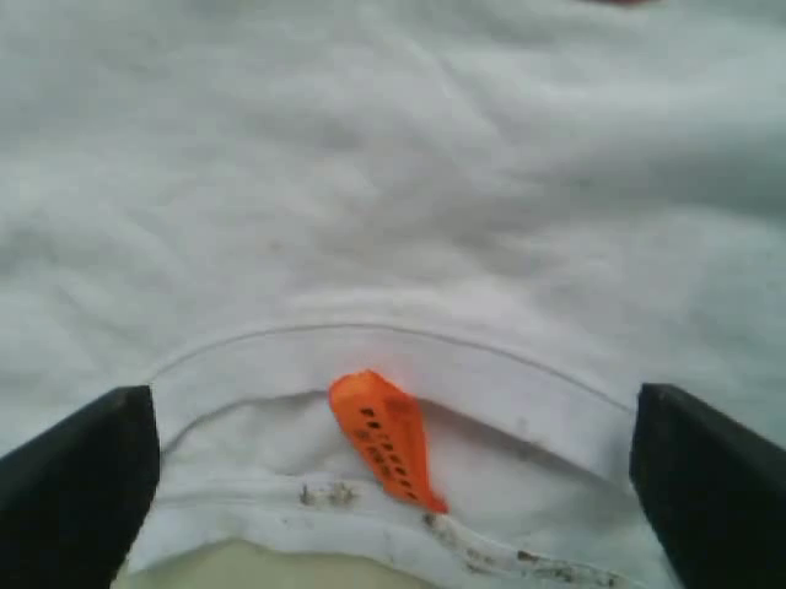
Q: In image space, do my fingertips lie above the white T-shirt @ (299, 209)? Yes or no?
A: No.
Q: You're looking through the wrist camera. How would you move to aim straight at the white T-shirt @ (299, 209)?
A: That's 2.5 cm left and 3.2 cm up.
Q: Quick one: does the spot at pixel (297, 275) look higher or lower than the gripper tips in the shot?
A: In the shot, the spot at pixel (297, 275) appears higher than the gripper tips.
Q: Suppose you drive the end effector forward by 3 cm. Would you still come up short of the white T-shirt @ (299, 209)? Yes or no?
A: yes
